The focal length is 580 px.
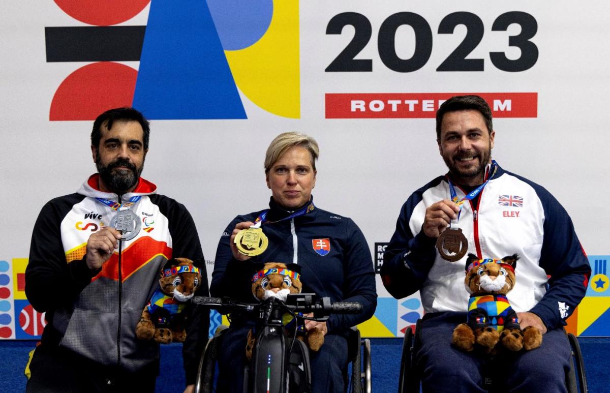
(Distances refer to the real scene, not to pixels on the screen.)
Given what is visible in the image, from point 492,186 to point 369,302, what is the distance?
2.44ft

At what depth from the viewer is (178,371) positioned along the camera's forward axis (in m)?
3.61

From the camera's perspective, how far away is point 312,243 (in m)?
2.45

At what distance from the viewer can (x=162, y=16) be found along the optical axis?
12.3 ft

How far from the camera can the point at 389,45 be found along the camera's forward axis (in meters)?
3.74

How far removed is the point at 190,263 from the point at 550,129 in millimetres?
2619

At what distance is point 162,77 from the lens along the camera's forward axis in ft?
12.4

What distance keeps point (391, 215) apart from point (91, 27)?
2.33m

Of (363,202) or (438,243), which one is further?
(363,202)

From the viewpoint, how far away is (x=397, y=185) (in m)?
3.85

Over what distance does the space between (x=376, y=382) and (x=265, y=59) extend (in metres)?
2.13

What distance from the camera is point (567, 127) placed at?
3758mm

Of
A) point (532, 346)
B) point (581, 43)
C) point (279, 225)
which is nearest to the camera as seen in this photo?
point (532, 346)

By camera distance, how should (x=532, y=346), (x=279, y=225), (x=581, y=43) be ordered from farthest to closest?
(x=581, y=43)
(x=279, y=225)
(x=532, y=346)

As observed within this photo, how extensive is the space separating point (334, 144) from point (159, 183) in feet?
3.96

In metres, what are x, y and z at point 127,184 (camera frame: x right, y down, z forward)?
(-0.75, -0.05, 2.43)

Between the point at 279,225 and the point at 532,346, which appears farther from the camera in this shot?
the point at 279,225

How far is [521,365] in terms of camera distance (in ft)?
6.80

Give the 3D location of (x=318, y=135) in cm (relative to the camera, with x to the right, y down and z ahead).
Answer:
(9, -40, 380)

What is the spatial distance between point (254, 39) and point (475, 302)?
2.33 meters

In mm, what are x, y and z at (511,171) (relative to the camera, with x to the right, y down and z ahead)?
(1374, -169, 3842)

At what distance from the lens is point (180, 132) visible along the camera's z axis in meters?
3.81

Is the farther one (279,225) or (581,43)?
(581,43)
